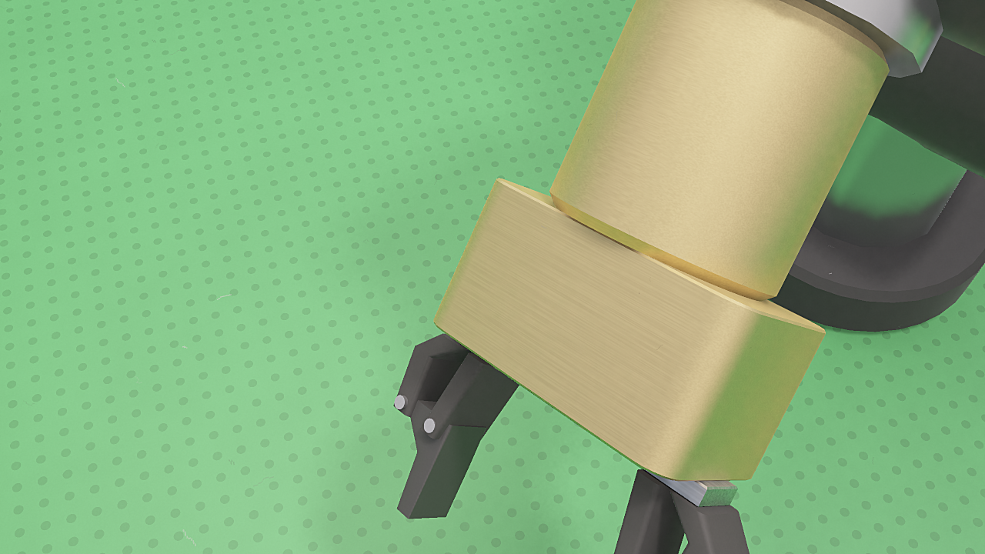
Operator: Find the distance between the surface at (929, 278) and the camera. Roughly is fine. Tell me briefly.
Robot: Depth: 20 inches.
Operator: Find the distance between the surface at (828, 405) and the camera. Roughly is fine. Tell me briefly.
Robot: Depth: 19 inches.
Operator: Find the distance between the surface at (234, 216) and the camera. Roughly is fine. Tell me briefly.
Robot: Depth: 22 inches.
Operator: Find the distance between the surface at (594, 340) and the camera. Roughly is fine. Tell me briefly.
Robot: Depth: 10 inches.
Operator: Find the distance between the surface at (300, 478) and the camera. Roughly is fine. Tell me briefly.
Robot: Depth: 18 inches.
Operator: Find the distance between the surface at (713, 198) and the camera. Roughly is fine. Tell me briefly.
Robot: Depth: 10 inches.
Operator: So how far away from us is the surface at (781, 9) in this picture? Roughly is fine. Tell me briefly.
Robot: About 10 inches from the camera.
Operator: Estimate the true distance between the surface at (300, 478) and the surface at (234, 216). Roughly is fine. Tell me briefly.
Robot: Roughly 6 inches in a straight line.
